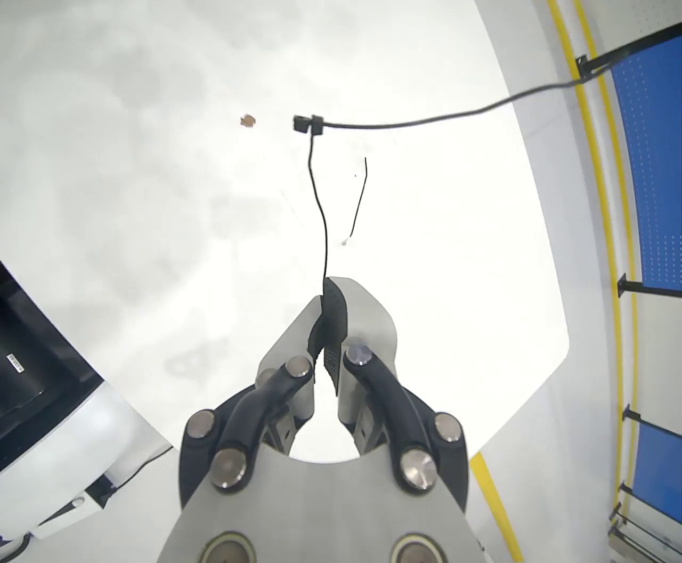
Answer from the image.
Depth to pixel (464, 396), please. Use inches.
15.6 in
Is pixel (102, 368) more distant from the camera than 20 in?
Nope
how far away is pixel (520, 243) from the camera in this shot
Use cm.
39.9 cm
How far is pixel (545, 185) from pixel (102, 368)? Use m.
1.828 m
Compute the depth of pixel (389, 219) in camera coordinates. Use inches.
12.3 in
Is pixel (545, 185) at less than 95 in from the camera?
Yep
